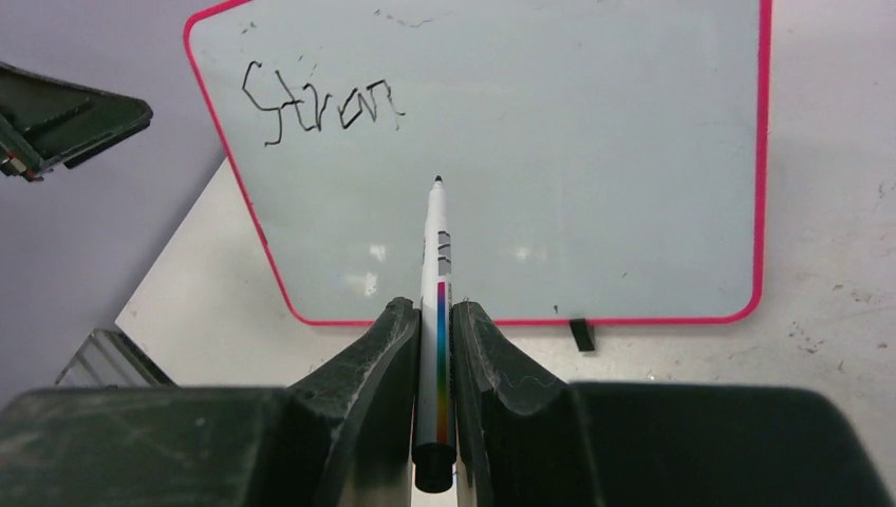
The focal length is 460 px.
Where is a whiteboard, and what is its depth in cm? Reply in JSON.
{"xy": [580, 108], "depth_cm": 30.3}
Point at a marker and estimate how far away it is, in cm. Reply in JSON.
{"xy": [433, 453], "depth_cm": 10.0}
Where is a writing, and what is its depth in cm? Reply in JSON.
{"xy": [359, 102], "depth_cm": 35.4}
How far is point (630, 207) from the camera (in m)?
0.319
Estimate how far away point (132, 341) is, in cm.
62.7
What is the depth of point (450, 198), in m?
0.363
